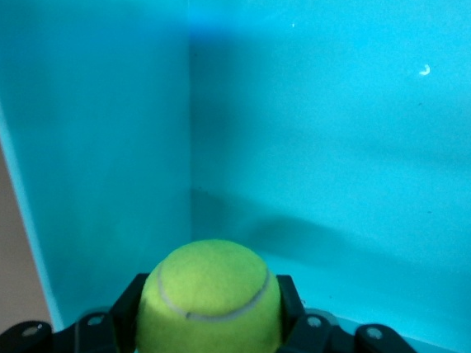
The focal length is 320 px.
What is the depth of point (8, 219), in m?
0.281
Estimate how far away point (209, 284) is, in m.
0.118
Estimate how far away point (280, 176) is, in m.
0.183
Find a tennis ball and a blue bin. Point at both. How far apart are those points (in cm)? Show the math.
Tennis ball: pixel (210, 308), depth ≈ 11.2 cm
Blue bin: pixel (305, 119), depth ≈ 16.6 cm
Offset in the image plane ≈ 8.8 cm
Depth offset = 16.6 - 11.2 = 5.4 cm
Straight-line distance = sqrt(offset in the image plane^2 + depth offset^2) = sqrt(8.8^2 + 5.4^2) = 10.3 cm
